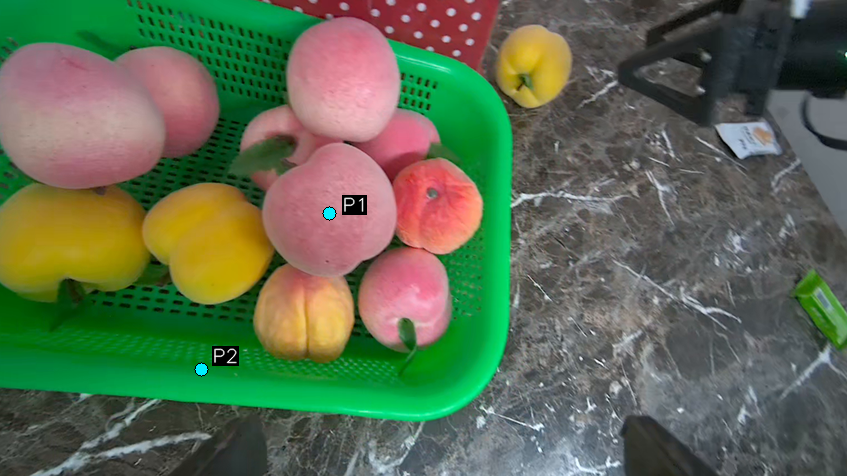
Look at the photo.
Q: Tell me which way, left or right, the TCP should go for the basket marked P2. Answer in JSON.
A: {"result": "left"}
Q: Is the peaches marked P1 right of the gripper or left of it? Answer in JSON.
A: {"result": "left"}
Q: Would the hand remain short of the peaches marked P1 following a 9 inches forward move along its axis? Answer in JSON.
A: {"result": false}
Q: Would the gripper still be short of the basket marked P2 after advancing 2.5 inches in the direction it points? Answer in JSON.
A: {"result": true}
